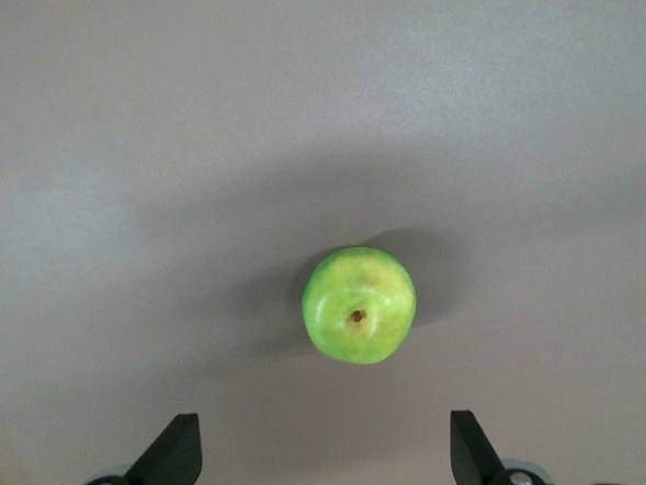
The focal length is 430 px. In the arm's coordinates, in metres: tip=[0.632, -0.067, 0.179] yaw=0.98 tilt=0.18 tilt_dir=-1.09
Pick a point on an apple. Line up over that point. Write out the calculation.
Apple: at (358, 303)
Spot straight below the gripper: (351, 304)
Gap right in the picture: about 0.004 m
Gap up in the picture: about 0.001 m
Picture right, in the arm's axes = (cos(yaw), sin(yaw)) = (cos(0.98), sin(0.98)) = (0.557, 0.830)
Picture up, in the arm's axes = (-sin(yaw), cos(yaw)) = (-0.830, 0.557)
Move = gap right * picture right + gap up * picture up = 0.004 * (0.557, 0.830) + 0.001 * (-0.830, 0.557) = (0.001, 0.004) m
Goal = tip + move = (0.632, -0.067) + (0.001, 0.004) = (0.633, -0.063) m
Distance to move = sqrt(0.001^2 + 0.004^2) = 0.004 m
Lined up before moving (within 0.02 m)? 0.004 < 0.02, so yes
